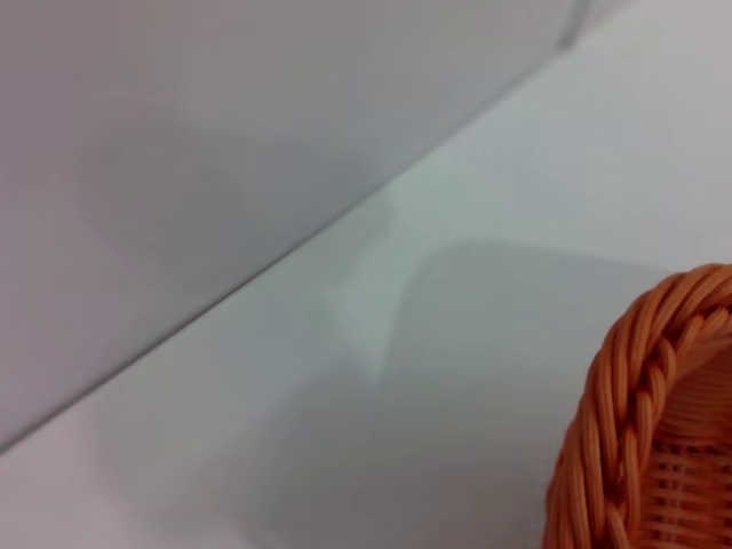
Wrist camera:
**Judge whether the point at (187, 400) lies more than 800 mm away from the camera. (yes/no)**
no

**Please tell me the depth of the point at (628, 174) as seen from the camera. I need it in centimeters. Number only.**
31.3

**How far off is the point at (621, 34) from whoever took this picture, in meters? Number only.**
0.335

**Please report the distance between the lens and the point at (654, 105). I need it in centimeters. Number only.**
32.2

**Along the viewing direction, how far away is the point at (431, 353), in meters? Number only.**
0.307

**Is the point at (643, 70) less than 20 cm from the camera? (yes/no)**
no

